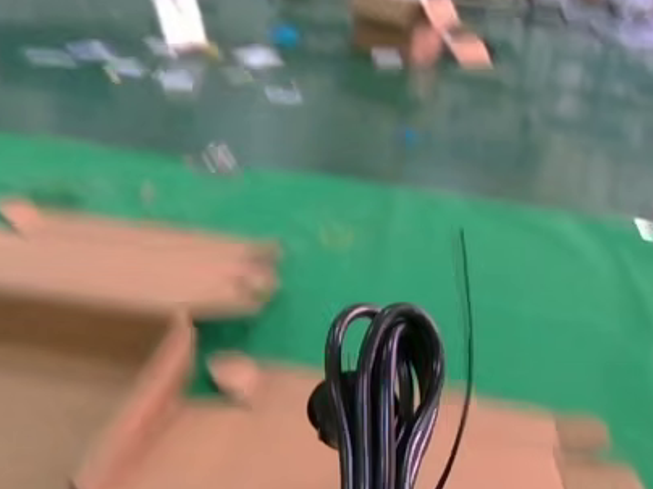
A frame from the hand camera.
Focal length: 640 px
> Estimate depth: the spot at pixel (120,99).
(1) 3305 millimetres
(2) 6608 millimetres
1
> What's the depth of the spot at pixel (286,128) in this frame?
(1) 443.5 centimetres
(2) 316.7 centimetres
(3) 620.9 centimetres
2
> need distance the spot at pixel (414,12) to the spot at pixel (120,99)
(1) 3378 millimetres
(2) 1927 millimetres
2
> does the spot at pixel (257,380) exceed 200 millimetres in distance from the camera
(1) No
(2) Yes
2
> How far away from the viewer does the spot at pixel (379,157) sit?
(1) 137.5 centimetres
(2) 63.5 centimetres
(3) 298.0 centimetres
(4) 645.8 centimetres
3
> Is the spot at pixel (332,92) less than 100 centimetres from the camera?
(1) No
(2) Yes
1
